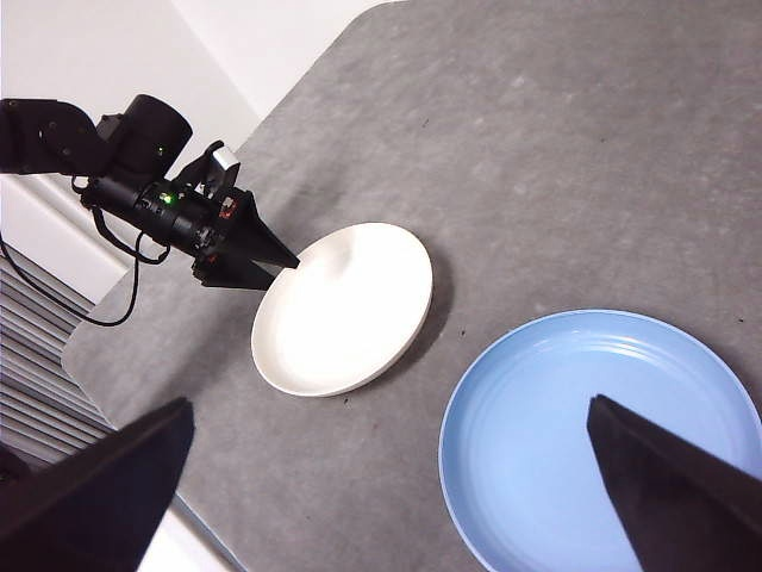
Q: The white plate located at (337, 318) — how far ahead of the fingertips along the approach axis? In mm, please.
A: Roughly 384mm.
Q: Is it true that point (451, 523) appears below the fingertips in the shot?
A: Yes.
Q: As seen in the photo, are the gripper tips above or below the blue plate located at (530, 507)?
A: In the photo, the gripper tips are above the blue plate located at (530, 507).
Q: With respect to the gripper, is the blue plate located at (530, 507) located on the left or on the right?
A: Pretty sure it's right.
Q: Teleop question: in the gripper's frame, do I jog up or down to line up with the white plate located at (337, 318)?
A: Go down.
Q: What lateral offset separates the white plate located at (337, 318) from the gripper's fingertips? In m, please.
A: Maybe 0.053m to the left.
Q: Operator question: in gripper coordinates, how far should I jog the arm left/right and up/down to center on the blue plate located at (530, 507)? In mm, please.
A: It's 92mm to the right and 195mm down in the gripper's frame.
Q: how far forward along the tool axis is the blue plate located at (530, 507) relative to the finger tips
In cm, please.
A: About 17.5cm along the axis.
